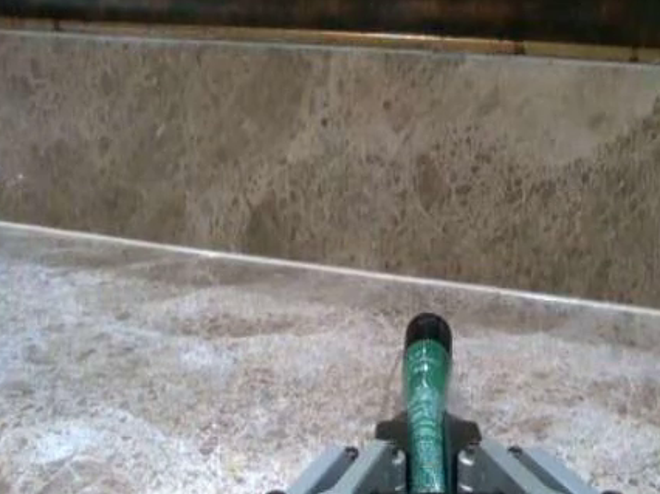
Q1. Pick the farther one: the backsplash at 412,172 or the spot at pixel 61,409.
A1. the backsplash at 412,172

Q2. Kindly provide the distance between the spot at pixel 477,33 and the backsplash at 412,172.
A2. 8.2cm

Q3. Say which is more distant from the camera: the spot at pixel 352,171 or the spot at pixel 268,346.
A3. the spot at pixel 352,171

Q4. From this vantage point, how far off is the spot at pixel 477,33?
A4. 32.1cm

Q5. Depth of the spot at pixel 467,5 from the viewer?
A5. 31.5cm

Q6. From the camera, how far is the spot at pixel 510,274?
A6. 34.5cm

